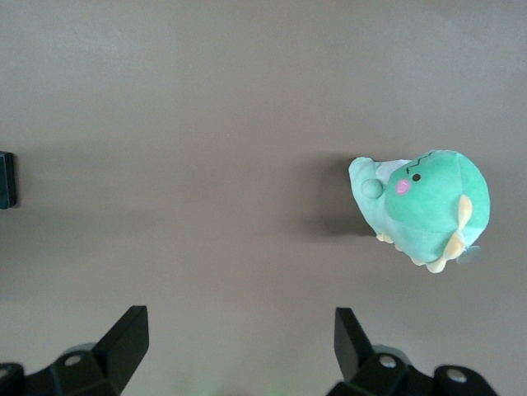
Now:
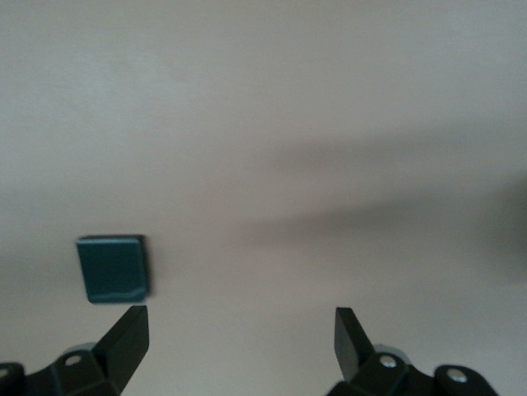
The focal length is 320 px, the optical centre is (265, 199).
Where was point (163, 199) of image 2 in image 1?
[32, 128]
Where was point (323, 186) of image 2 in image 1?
[163, 140]
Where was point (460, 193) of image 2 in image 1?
[273, 164]
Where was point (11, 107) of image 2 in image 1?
out of view
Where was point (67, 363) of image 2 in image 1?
on the gripper
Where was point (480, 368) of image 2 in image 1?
[285, 309]
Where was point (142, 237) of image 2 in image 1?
[12, 155]
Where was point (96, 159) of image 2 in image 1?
out of view
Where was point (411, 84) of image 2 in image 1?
[236, 70]
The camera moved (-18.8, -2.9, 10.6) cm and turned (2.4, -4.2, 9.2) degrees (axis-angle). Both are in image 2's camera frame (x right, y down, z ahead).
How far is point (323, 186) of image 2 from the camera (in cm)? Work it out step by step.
Same point in image 1: (163, 140)
Lens distortion: small
With the camera's turn undone = (163, 140) rotated by (-2.4, 4.2, -9.2) degrees = (182, 170)
Shift in x = 182 - 323 = -141 px
Pixels from centre = 182 - 265 = -83 px
Depth = (focal length * move right - pixels from centre * move ahead) / shift = (320 * (-18.8) - (-83) * 10.6) / (-141) = (-6016 - (-879.8)) / (-141) = -5136.2 / (-141) = 36.4 cm
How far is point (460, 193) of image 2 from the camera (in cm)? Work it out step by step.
Same point in image 1: (273, 164)
Lens distortion: small
With the camera's turn undone = (273, 164) rotated by (-2.4, 4.2, -9.2) degrees = (292, 175)
Shift in x = 292 - 460 = -168 px
Pixels from centre = 292 - 265 = 27 px
Depth = (focal length * move right - pixels from centre * move ahead) / shift = (320 * (-18.8) - 27 * 10.6) / (-168) = (-6016 - 286.2) / (-168) = -6302.2 / (-168) = 37.5 cm
